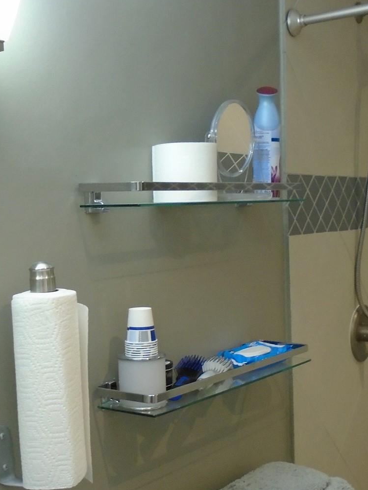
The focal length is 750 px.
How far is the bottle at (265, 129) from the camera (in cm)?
169.8
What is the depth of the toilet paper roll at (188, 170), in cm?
140.6
